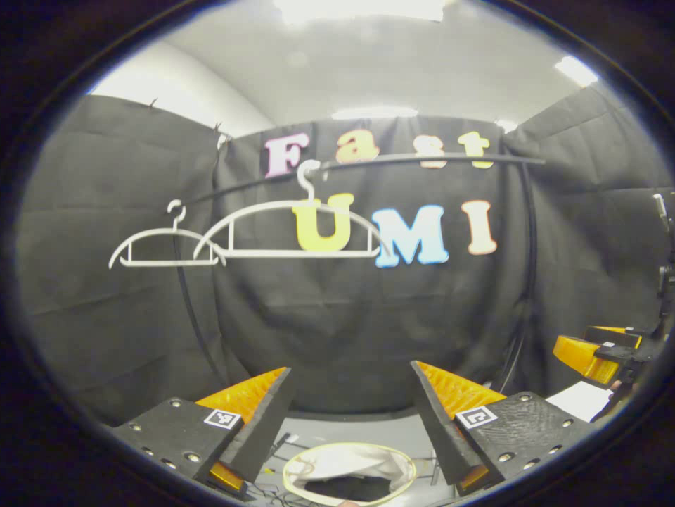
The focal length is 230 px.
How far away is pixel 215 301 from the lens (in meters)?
1.164

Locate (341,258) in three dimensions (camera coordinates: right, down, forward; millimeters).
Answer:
(18, 28, 1052)

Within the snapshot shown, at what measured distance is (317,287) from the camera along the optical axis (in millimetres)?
1078

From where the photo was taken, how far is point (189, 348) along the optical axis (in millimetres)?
857

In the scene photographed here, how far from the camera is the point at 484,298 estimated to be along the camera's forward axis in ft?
3.218

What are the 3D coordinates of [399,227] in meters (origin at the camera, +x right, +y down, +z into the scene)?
(0.298, -0.141, 1.043)

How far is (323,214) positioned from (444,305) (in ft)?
2.635

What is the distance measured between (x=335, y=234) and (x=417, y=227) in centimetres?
40.4

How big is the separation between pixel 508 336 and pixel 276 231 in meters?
1.505

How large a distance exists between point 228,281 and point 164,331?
0.493 m

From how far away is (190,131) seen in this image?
991mm

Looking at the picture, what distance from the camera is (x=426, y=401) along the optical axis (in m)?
0.118

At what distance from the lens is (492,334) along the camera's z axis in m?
0.982

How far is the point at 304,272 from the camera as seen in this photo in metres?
1.081

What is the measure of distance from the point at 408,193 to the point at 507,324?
1020 mm

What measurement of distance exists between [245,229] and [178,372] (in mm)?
942

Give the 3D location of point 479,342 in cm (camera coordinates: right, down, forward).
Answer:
(79.7, 57.2, 99.5)

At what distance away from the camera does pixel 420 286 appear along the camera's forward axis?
1.015 metres
